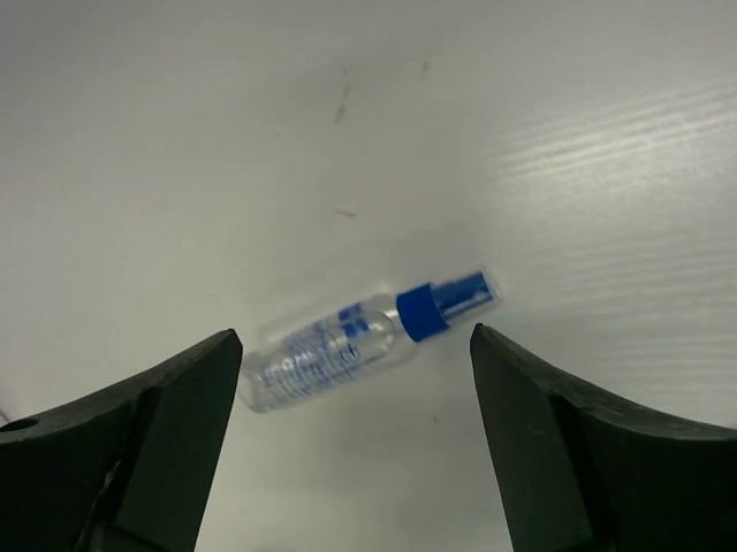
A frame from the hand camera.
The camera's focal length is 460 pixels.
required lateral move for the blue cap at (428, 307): Right.
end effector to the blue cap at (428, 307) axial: 0.033 m.
